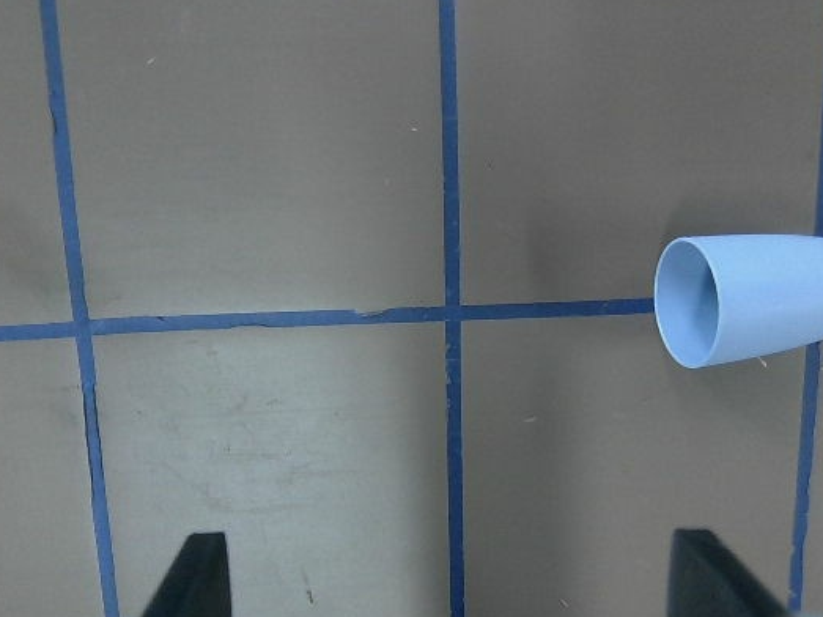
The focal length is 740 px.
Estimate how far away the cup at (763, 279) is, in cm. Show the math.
True size ~ 7.1 cm
Endpoints: (761, 234), (767, 354)
Size in the image = sqrt((767 - 761)**2 + (354 - 234)**2) = 120 px
Depth = focal length * true size / size in the image = 740 * 7.1 / 120 = 43.8 cm
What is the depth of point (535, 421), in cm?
49.2
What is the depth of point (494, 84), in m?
0.453
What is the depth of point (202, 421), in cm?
48.6
